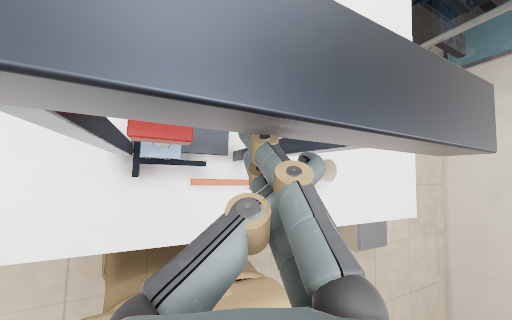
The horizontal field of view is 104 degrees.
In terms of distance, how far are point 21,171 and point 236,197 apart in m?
0.517

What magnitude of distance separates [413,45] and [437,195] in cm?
339.9

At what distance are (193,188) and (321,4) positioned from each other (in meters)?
0.478

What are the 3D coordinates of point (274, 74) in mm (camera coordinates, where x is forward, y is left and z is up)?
(67, -6, 28)

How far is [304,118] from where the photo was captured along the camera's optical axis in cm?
7.2

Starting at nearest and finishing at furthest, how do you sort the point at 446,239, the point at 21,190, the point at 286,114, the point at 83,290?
the point at 286,114 < the point at 21,190 < the point at 83,290 < the point at 446,239

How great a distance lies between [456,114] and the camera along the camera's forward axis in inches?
4.74

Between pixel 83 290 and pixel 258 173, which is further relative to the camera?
pixel 83 290

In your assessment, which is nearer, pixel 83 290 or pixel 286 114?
pixel 286 114

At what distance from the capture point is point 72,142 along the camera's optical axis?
405 mm

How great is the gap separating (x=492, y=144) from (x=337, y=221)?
24.11 inches

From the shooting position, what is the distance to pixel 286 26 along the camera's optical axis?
0.229ft

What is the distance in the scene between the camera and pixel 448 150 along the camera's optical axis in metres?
0.136

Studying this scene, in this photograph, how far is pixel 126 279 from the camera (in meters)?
0.504

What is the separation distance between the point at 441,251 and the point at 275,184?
3618 millimetres

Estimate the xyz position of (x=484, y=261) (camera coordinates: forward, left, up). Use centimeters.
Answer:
(229.2, -259.3, -115.2)

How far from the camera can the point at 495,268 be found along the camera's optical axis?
2.215 meters

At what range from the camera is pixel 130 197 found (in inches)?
17.43

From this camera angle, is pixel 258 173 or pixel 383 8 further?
pixel 383 8

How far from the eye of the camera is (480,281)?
2.312 m

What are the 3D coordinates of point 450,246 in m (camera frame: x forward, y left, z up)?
(2.563, -2.468, -1.098)

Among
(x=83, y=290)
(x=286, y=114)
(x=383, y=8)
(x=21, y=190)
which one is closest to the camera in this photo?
(x=286, y=114)

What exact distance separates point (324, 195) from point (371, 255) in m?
1.817
